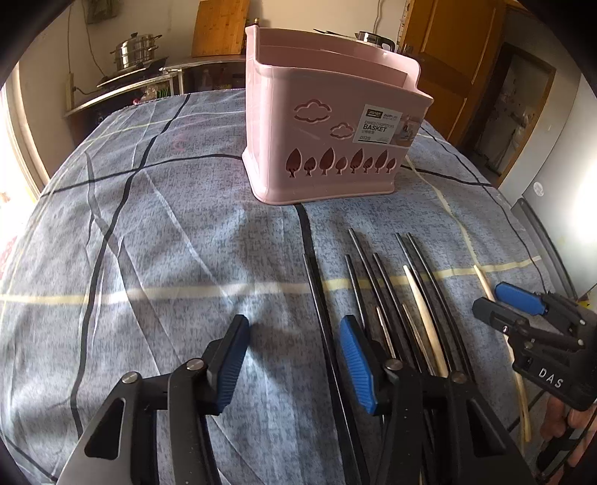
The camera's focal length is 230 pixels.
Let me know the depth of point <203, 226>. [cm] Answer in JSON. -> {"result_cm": 15.6}
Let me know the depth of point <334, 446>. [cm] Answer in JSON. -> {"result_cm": 9.1}
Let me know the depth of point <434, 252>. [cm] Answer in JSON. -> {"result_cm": 17.4}
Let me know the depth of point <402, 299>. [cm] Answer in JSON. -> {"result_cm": 14.6}
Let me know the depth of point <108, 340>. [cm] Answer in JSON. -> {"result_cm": 10.1}
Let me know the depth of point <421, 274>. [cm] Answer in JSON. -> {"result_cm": 15.9}
